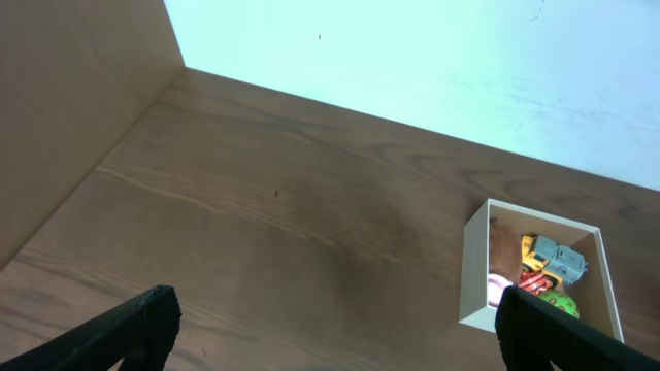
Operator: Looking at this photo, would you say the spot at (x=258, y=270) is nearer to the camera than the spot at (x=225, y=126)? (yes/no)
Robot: yes
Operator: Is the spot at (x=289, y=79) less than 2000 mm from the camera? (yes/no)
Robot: yes
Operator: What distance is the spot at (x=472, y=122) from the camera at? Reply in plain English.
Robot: The depth of the spot at (x=472, y=122) is 727 mm.
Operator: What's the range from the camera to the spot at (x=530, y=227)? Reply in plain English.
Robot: By my estimate, the spot at (x=530, y=227) is 583 mm from the camera.
